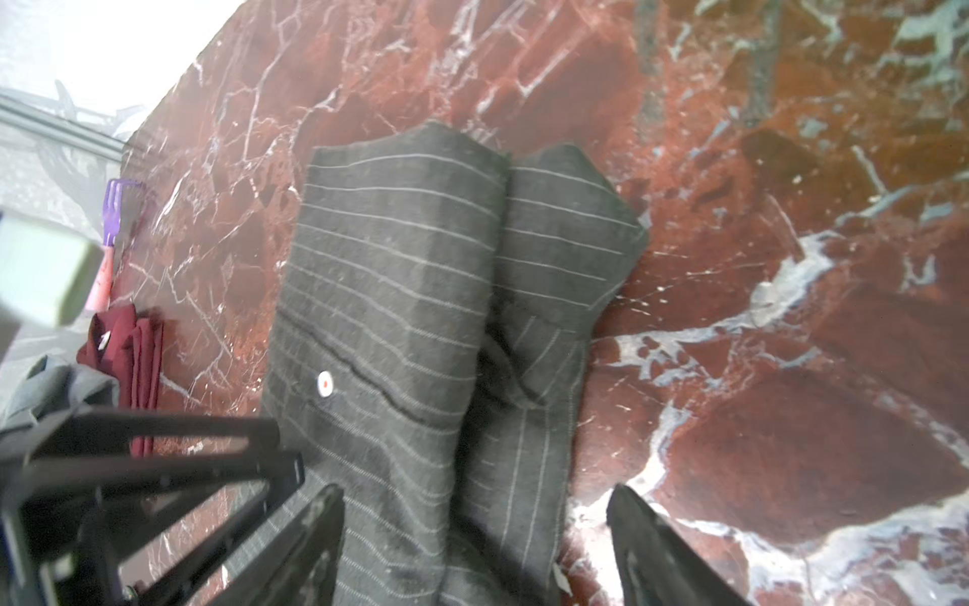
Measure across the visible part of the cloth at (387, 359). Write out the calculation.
Physical size ≈ 18.1 cm
Edge pixels: (270, 333), (578, 402)
Apparent size = √((578 − 270)² + (402 − 333)²) = 316 px
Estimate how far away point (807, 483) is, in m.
0.126
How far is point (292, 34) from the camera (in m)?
0.350
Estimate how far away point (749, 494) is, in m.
0.134
